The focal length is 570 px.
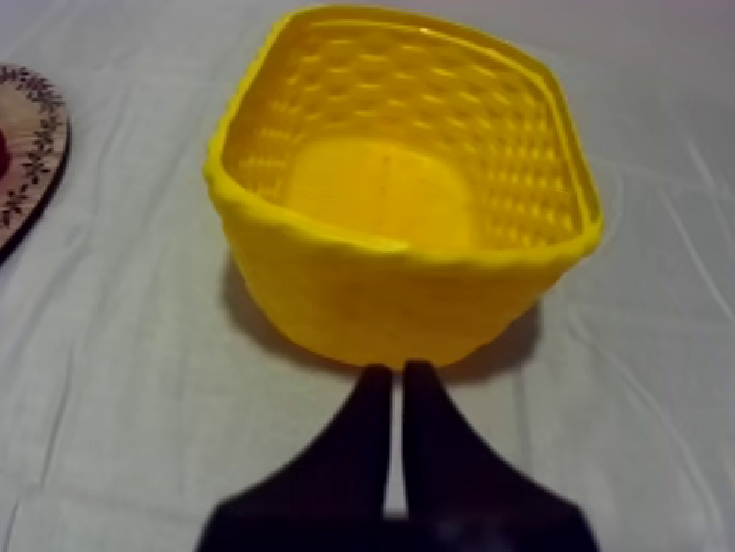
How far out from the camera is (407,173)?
0.406 meters

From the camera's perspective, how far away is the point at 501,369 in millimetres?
311

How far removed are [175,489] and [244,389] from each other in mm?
63

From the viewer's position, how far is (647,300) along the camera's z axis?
0.365 m

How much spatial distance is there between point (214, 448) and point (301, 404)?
5.0cm

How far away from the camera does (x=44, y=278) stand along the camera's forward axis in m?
0.301

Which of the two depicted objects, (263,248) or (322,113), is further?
(322,113)

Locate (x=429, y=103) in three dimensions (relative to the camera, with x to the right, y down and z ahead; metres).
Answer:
(0.043, -0.123, 0.393)

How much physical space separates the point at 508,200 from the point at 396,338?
14.3 cm

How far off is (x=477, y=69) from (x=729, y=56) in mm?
448

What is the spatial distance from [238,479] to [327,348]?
78 mm

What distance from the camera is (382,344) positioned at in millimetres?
265

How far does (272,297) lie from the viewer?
0.264 meters

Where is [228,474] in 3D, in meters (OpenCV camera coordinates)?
(-0.066, 0.092, 0.250)

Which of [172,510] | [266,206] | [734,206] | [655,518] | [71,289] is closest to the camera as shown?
[266,206]

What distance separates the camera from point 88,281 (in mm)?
306

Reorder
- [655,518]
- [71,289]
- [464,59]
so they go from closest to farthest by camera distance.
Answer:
1. [655,518]
2. [71,289]
3. [464,59]

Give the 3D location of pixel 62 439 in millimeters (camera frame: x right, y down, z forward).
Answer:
(-152, 80, 245)

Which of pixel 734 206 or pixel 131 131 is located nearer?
pixel 131 131

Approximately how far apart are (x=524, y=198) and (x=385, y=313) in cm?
14.1

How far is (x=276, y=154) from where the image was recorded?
35.3cm

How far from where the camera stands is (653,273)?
0.382 metres

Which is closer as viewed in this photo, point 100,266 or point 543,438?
point 543,438
